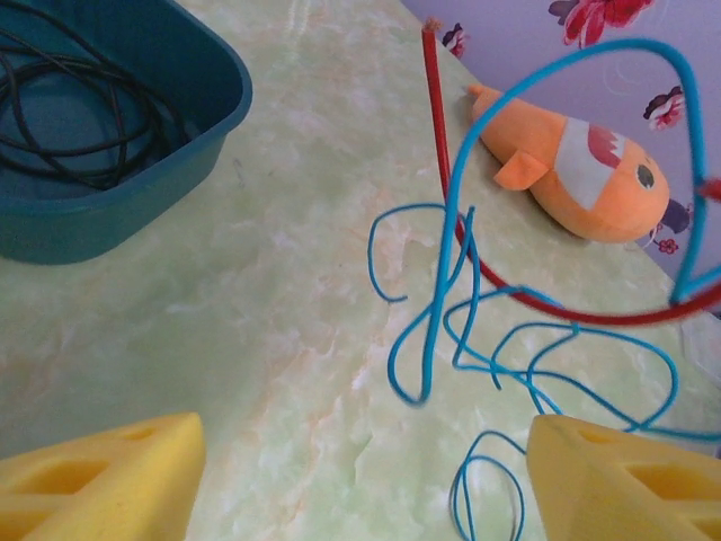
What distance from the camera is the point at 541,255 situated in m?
0.403

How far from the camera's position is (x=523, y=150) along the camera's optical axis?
0.405 m

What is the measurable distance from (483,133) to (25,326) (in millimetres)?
399

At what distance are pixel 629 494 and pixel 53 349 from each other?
224mm

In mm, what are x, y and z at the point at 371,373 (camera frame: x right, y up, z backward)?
(6, -62, -265)

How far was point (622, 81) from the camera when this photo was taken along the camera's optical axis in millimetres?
498

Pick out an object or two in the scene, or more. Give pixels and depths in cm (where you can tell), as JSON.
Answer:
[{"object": "orange plush fish", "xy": [575, 169], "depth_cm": 38.0}, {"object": "red cable", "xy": [442, 158]}]

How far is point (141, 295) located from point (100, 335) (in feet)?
0.090

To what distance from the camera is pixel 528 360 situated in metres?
0.328

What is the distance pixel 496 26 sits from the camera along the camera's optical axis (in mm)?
554

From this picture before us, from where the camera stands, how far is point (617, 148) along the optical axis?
377 mm

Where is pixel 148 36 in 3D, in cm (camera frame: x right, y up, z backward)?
(-13.0, 14.3, -26.8)

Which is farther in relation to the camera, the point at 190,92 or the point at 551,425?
the point at 190,92

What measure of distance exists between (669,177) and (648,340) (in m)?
0.222

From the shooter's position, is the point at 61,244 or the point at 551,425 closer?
the point at 551,425

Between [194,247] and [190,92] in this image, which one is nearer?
[194,247]

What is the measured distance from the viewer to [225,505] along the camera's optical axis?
0.198 metres

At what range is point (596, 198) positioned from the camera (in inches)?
14.67
